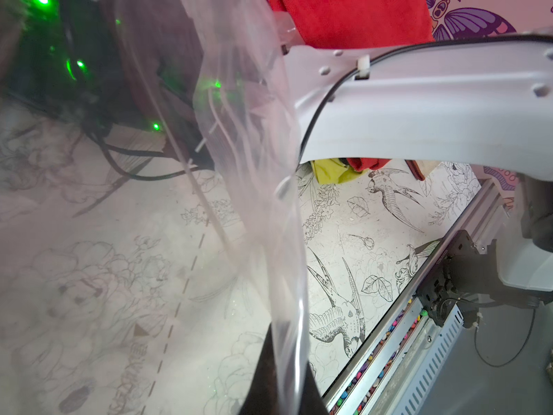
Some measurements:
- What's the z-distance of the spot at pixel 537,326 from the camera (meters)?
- ~0.534 m.
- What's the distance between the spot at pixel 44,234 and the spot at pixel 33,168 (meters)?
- ~0.064 m.
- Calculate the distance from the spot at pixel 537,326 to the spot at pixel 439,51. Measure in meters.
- ~0.753 m.
